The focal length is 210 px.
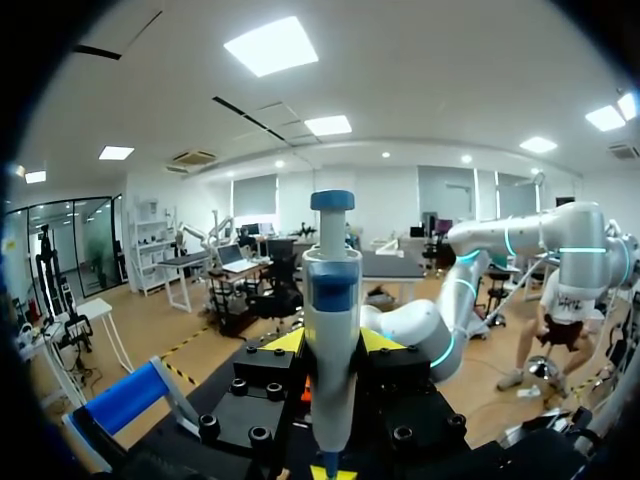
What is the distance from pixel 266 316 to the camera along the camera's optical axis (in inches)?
68.61

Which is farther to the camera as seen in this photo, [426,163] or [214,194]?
[214,194]

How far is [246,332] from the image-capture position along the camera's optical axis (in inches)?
86.33

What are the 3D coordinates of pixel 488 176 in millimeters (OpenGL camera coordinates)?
(4306, 2014, -4351)

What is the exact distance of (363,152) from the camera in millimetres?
3953

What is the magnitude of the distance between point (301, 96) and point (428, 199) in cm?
407.2

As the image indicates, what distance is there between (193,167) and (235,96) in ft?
10.402

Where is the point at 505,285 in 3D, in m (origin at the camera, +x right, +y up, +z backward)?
(3.246, -0.651, -2.911)

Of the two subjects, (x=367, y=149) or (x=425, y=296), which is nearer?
(x=425, y=296)

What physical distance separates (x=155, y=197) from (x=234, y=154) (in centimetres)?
216.6

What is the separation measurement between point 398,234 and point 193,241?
5174mm

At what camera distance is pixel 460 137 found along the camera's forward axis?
2708mm

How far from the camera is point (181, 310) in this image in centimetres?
261.6

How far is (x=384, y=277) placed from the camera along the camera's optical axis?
173.5 centimetres

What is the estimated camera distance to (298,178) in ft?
17.398

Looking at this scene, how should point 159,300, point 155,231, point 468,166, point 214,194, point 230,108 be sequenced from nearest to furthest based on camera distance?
point 230,108 < point 159,300 < point 155,231 < point 468,166 < point 214,194

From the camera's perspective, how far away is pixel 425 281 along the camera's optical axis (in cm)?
379.1

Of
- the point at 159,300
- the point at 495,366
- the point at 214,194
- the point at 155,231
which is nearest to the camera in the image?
the point at 495,366

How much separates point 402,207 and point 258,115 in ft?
12.740

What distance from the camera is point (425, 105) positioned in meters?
1.940

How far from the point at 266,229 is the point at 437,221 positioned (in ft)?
14.693

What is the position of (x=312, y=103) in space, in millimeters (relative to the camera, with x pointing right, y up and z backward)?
(-210, 1737, -2073)
